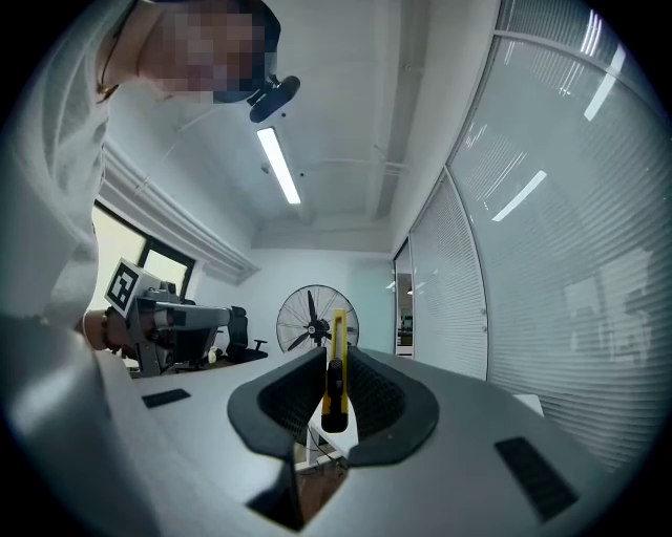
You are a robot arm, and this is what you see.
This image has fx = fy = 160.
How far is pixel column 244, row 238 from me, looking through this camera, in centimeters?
320

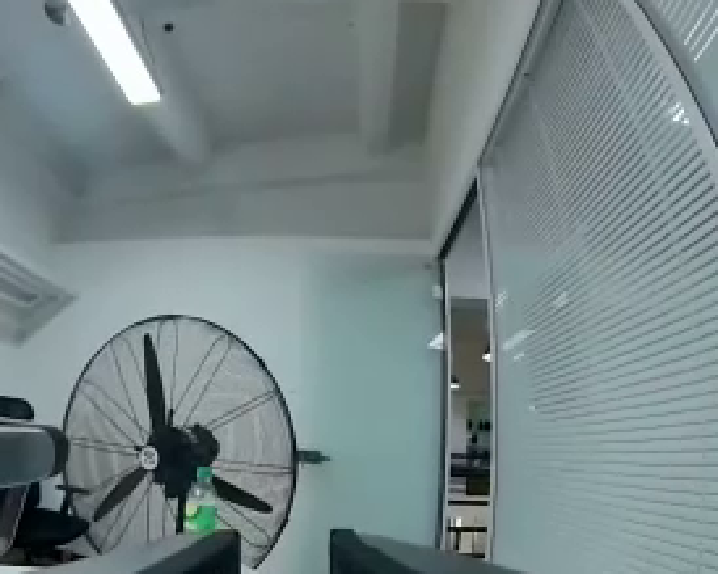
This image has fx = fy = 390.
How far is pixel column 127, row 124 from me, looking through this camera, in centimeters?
277

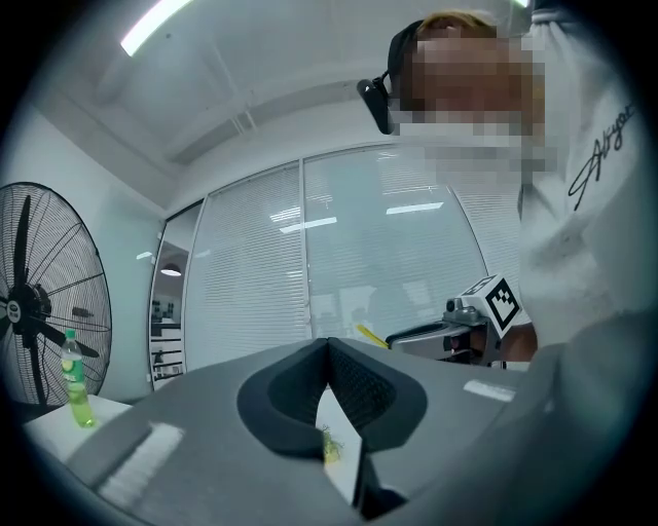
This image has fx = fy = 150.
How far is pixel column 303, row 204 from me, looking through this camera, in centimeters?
107

